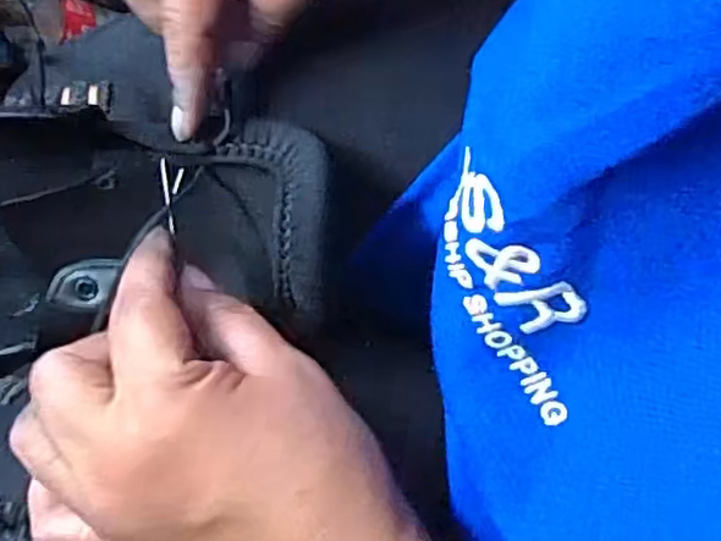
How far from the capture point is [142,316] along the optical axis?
0.222 metres

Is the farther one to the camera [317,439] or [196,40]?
[196,40]

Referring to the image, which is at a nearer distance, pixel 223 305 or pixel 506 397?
pixel 506 397

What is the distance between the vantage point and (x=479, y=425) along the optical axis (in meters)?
0.193

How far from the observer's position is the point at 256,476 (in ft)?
0.677

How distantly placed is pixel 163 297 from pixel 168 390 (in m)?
0.036

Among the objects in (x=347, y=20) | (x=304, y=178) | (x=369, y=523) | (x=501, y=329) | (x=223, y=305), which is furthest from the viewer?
(x=347, y=20)

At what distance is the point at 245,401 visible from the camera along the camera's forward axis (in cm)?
21.6

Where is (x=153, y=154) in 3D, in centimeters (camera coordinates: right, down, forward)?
(-7.8, -4.3, 27.7)

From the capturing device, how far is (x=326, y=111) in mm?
296

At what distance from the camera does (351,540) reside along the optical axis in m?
0.209

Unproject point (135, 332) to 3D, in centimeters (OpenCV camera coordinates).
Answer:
(-6.5, 1.8, 21.9)

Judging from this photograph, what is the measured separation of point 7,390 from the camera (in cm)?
30.2

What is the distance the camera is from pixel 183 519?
8.14 inches

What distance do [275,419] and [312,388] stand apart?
1.7cm

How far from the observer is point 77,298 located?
0.298 meters

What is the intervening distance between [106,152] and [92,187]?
1.5 cm

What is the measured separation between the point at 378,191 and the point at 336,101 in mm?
39

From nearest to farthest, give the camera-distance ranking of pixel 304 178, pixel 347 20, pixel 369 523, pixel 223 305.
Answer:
1. pixel 369 523
2. pixel 223 305
3. pixel 304 178
4. pixel 347 20

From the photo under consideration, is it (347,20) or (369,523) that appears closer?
(369,523)

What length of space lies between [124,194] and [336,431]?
12.6 cm

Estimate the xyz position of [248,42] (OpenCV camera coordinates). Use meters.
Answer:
(-0.042, -0.086, 0.276)

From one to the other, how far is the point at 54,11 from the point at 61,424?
20.84 inches
